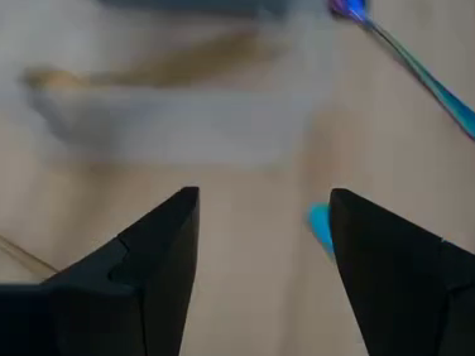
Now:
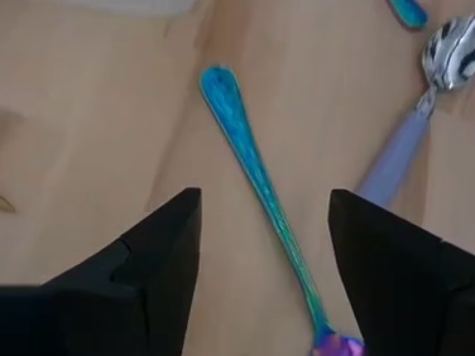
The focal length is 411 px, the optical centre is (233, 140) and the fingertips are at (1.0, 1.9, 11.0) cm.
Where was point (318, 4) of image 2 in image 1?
[393, 132]
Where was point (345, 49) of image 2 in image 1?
[425, 171]
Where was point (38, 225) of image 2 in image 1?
out of view
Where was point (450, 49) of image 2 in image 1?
out of view
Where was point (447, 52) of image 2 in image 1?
out of view
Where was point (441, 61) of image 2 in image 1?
out of view
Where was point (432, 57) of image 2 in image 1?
out of view
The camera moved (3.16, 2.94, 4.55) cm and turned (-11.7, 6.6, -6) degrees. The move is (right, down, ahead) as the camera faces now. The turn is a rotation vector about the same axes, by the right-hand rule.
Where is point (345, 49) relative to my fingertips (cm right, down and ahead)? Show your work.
Same point in image 1: (425, 171)
Lens distortion: small
Without the rotation = (425, 171) rotated by (11.7, -6.6, 6) degrees = (370, 104)
Disparity in y = 104 - 49 = 55 px
Pixels from centre = 104 - 140 = -36 px
Depth = (focal length * move down - pixels from centre * move ahead) / disparity = (411 * 2.94 - (-36) * 4.55) / 55 = (1208.34 - (-163.8)) / 55 = 1372.14 / 55 = 24.9 cm
Right of the camera = (x - centre x) * depth / focal length = (345 - 233) * 24.9 / 411 = 6.8 cm
Down from the camera = (y - centre y) * depth / focal length = (49 - 140) * 24.9 / 411 = -5.5 cm
Offset = (right, down, depth) - fingertips = (6.8, -5.5, 24.9) - (1.0, 1.9, 11.0) = (5.8, -7.4, 13.9) cm
Between the fingers? no
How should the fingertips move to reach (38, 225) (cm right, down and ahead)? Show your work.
Same point in image 1: out of view, so can't triangulate
Depth by eye ≈ 17.5 cm
Right of the camera = (x - centre x) * depth / focal length = (38 - 233) * 17.5 / 411 = -8.3 cm
Down from the camera = (y - centre y) * depth / focal length = (225 - 140) * 17.5 / 411 = 3.6 cm
Offset = (right, down, depth) - fingertips = (-8.3, 3.6, 17.5) - (1.0, 1.9, 11.0) = (-9.3, 1.7, 6.5) cm
Between the fingers? no
